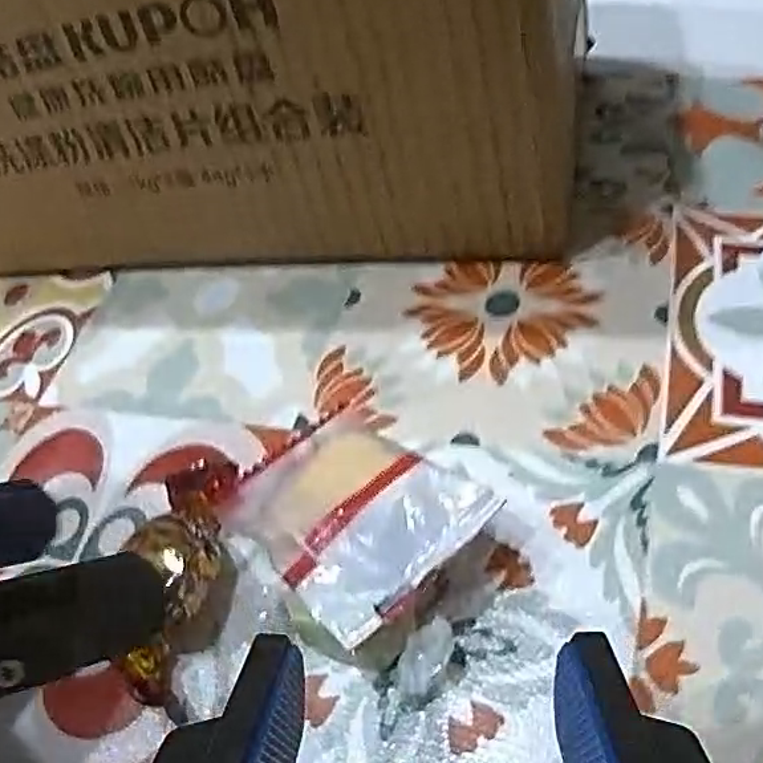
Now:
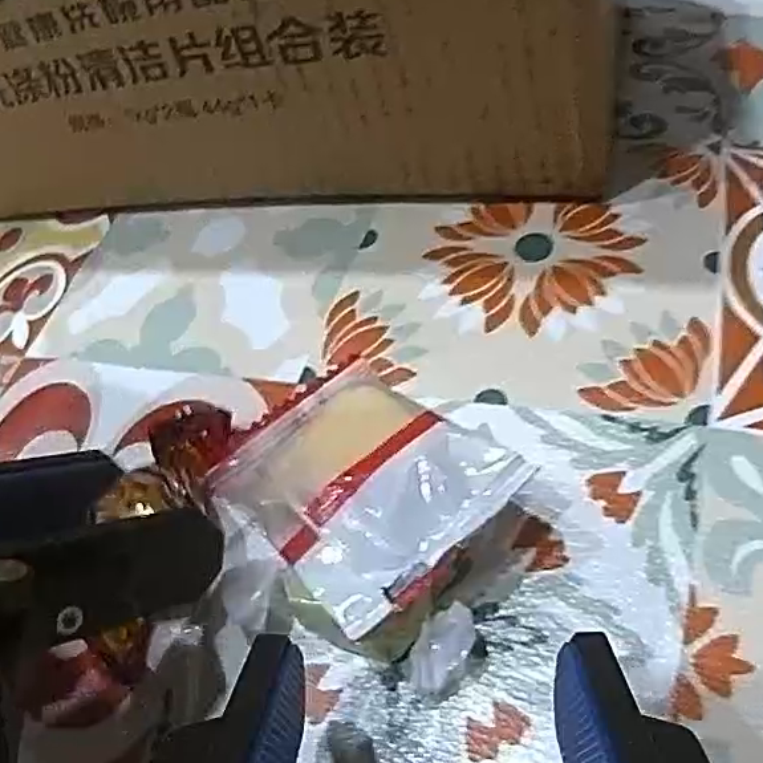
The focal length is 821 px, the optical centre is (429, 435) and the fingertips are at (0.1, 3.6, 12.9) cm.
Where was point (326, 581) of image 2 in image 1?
[324, 600]
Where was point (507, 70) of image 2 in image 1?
[476, 148]
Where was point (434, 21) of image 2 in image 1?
[411, 104]
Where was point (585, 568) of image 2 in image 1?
[550, 586]
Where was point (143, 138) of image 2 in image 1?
[145, 203]
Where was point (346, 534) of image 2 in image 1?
[341, 559]
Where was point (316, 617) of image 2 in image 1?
[315, 633]
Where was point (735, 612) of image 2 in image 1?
[681, 621]
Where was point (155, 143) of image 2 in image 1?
[154, 207]
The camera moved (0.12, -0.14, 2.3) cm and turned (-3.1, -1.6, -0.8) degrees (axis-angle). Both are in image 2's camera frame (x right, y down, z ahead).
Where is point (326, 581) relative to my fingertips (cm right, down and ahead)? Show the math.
In image 1: (324, 600)
Lens distortion: small
With the camera's turn undone = (324, 600) rotated by (3.1, 1.6, 0.8) degrees = (346, 552)
Disparity in y = 552 - 581 = -29 px
Pixels from centre = 552 - 435 = 117 px
Depth = (focal length × move down - pixels from centre × move ahead) / disparity = (821 × (-0.14) - 117 × 2.3) / (-29) = (-114.94 - 269.1) / (-29) = -384.04 / (-29) = 13.2 cm
Right of the camera = (x - centre x) × depth / focal length = (326 - 429) × 13.2 / 821 = -1.7 cm
Down from the camera = (y - centre y) × depth / focal length = (581 - 435) × 13.2 / 821 = 2.3 cm
From the fingertips = (right, down, depth) - fingertips = (-1.7, 2.3, 13.2) - (0.1, 3.6, 12.9) = (-1.8, -1.3, 0.3) cm
Between the fingers? maybe
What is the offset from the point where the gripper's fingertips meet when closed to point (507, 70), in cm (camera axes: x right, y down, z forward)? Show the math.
In image 1: (476, 148)
Lens distortion: too large to triangulate
Depth by eye ≈ 17.4 cm
Right of the camera ≈ 1.8 cm
Down from the camera ≈ -8.3 cm
From the fingertips = (right, down, depth) - fingertips = (1.8, -8.3, 17.4) - (0.1, 3.6, 12.9) = (1.7, -11.9, 4.5) cm
Between the fingers? no
